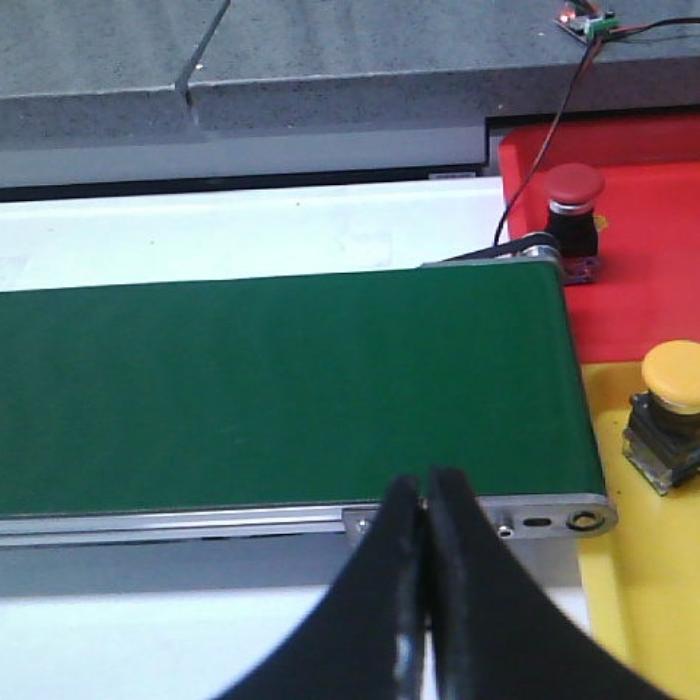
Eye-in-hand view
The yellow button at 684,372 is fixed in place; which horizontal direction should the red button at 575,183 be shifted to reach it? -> Right
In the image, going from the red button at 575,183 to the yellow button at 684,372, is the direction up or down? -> Down
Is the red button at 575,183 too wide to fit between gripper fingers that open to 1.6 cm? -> Yes
